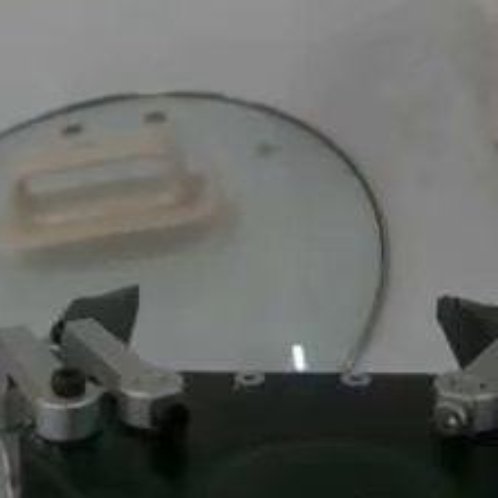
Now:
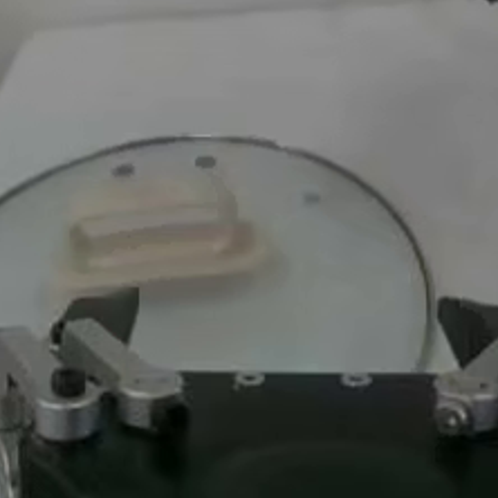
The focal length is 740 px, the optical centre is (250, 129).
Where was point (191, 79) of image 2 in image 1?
[140, 37]
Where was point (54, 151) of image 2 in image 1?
[1, 114]
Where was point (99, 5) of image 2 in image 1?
out of view
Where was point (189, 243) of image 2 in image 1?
[138, 196]
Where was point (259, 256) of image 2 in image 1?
[210, 207]
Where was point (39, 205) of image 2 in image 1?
out of view
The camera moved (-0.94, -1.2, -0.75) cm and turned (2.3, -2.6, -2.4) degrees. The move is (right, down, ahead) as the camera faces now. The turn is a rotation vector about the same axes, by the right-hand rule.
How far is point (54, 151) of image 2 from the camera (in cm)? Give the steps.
In image 1: (1, 114)
Lens distortion: small
Without the rotation = (1, 114) rotated by (-2.3, 2.6, 2.4) degrees = (38, 134)
Shift in y = 134 - 151 = -17 px
Pixels from centre = 134 - 129 = 5 px
Depth = (focal length * move down - pixels from centre * move ahead) / shift = (740 * (-1.2) - 5 * (-0.75)) / (-17) = (-888 - (-3.75)) / (-17) = -884.25 / (-17) = 52.0 cm
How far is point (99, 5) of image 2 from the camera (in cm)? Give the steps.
In image 1: out of view, so can't triangulate
Depth by eye ~ 67.1 cm
